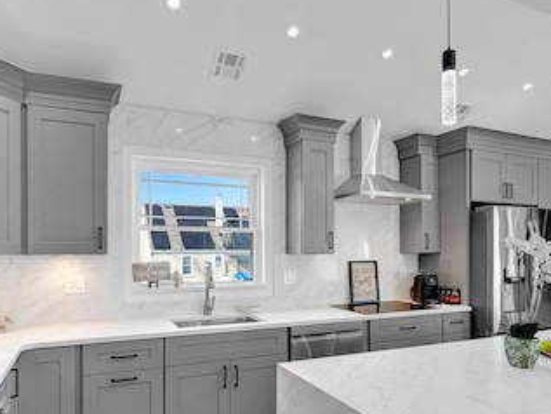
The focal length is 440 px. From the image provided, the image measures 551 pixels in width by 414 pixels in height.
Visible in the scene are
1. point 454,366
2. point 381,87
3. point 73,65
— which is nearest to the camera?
point 454,366

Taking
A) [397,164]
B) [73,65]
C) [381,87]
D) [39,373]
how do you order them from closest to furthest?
[39,373], [73,65], [381,87], [397,164]

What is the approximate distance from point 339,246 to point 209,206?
131cm

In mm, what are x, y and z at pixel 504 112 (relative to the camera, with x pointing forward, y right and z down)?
(4334, 2245, -896)

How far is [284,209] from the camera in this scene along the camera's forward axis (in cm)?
395

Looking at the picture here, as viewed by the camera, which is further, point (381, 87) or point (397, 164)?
point (397, 164)

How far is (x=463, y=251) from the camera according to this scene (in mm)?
4083

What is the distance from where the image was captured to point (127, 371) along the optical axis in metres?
2.68

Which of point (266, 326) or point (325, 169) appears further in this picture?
point (325, 169)

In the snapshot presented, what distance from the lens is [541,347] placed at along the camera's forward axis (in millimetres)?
2024

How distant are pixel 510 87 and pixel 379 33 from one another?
1.58 meters

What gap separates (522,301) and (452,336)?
788mm

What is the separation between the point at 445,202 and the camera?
14.1ft

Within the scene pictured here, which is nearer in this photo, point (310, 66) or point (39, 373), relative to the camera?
point (39, 373)

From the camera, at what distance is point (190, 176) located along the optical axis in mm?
3731

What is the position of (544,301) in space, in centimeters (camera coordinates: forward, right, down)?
(424, 270, 96)

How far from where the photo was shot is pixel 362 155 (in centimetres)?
404

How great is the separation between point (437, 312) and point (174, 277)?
7.47 feet

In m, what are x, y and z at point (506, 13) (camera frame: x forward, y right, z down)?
(3.45, 1.76, -1.44)

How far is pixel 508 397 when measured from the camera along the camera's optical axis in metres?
1.42

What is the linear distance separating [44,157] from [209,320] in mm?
1593

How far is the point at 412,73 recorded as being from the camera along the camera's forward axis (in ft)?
12.3

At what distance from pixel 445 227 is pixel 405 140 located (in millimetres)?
961
